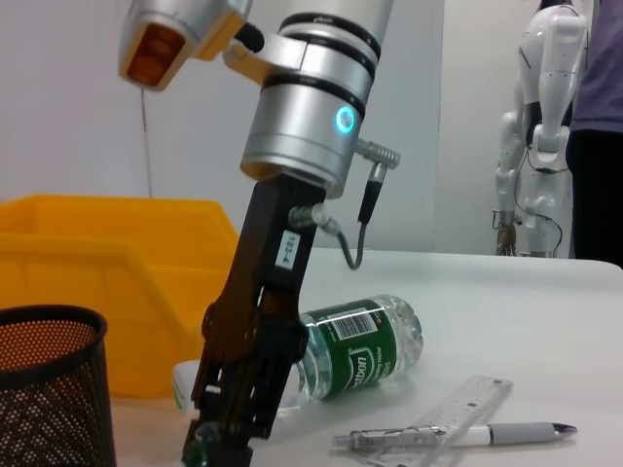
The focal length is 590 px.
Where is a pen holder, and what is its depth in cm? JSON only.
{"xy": [49, 390], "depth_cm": 25.8}
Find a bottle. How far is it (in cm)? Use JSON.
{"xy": [355, 351], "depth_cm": 39.9}
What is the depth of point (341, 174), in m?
0.31
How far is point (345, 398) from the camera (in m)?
0.42
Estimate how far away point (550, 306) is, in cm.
58.4
